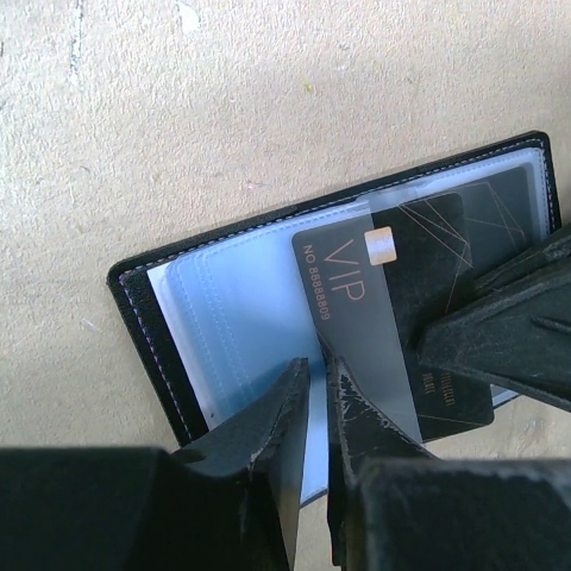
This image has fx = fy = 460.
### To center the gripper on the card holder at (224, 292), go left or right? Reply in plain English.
In the photo, the card holder at (224, 292) is found to the left of the gripper.

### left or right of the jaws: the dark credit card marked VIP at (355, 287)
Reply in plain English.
To reach the dark credit card marked VIP at (355, 287), the hand has to go right.

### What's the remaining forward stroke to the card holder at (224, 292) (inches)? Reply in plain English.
In the pointing direction, the distance still to close between the jaws and the card holder at (224, 292) is 0.4 inches.

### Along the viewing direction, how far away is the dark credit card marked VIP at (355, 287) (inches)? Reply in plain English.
Seen from the camera, the dark credit card marked VIP at (355, 287) lies at a depth of 5.9 inches.

